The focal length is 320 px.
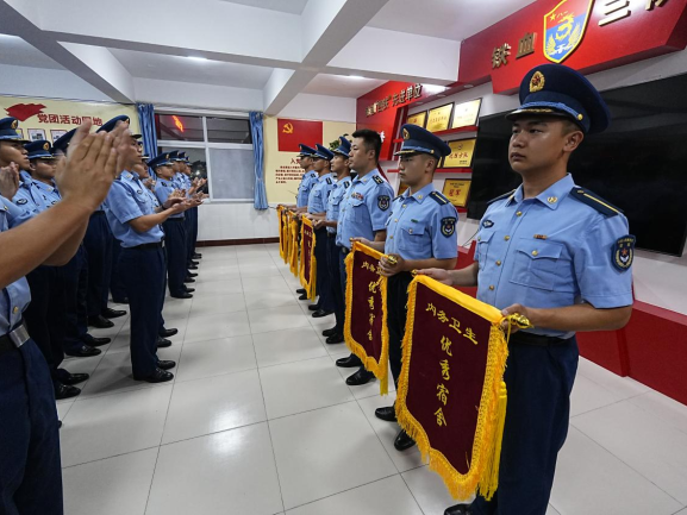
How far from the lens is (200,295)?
420cm

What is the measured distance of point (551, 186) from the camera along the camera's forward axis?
110 centimetres

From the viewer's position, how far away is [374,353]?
79.3 inches

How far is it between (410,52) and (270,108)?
348cm

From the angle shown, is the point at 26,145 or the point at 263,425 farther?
the point at 26,145

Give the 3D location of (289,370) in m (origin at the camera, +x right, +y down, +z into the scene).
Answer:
(-0.42, 0.90, 2.53)

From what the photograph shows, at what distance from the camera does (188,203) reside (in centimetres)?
231

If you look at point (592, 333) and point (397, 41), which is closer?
point (592, 333)

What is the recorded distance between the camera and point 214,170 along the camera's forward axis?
7.22 meters

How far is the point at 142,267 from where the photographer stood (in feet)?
7.09

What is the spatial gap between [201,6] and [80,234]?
339cm

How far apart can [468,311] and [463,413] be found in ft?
1.33

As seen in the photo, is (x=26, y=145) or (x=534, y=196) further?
(x=26, y=145)

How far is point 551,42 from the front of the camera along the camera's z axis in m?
2.80

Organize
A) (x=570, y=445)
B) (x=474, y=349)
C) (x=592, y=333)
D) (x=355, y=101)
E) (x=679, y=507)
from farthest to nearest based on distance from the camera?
(x=355, y=101) → (x=592, y=333) → (x=570, y=445) → (x=679, y=507) → (x=474, y=349)

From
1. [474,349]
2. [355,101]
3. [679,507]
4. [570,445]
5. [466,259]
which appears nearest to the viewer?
[474,349]

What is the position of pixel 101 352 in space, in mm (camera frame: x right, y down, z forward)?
(-2111, 835, 2779)

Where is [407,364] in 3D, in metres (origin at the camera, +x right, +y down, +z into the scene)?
(0.32, 0.53, 1.57)

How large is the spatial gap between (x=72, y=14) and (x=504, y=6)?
3956 mm

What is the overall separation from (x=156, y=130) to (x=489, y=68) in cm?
620

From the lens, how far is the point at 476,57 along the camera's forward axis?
365 cm

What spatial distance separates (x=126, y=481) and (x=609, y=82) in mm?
4223

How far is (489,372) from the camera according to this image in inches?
40.6
